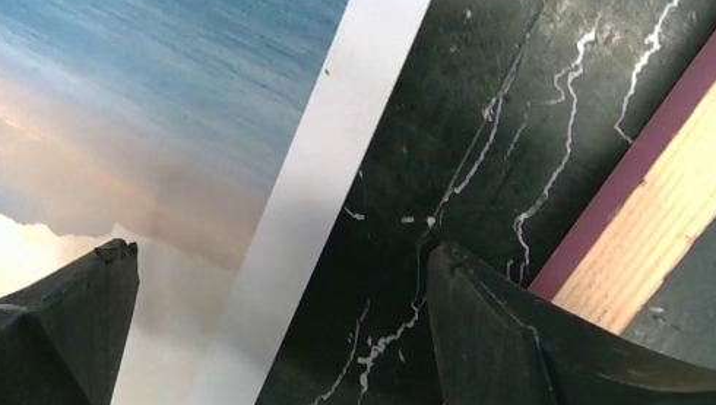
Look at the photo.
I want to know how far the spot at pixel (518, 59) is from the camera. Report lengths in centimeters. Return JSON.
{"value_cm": 14.1}
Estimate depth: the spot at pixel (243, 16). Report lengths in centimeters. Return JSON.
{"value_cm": 14.4}
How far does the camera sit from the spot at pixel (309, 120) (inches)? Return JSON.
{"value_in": 5.8}
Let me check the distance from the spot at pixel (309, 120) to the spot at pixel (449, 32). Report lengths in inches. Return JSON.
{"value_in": 1.5}
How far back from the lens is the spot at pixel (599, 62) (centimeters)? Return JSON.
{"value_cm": 13.9}
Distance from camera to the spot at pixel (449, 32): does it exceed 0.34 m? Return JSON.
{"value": false}
